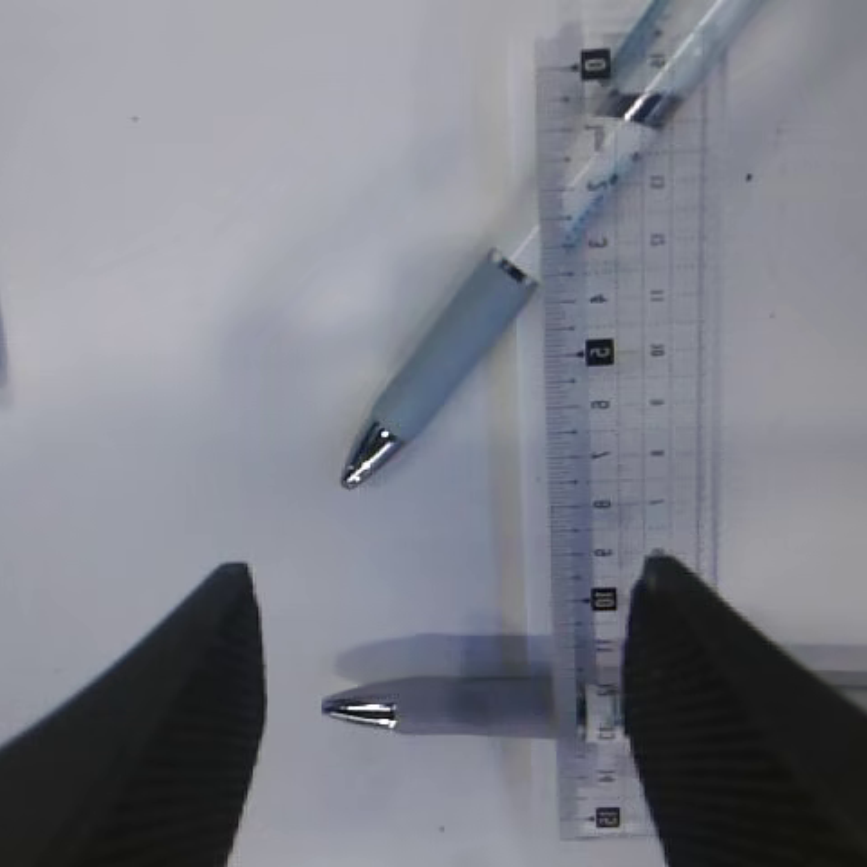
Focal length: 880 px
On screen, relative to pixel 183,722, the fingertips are higher.
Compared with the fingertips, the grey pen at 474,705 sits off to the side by 0.3in to the right.
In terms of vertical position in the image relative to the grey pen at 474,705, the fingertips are further up.
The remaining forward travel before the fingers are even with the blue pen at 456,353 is 2.3in.
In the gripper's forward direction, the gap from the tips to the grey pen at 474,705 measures 1.8in.
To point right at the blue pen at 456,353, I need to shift 0.2in to the right and 0.4in up.
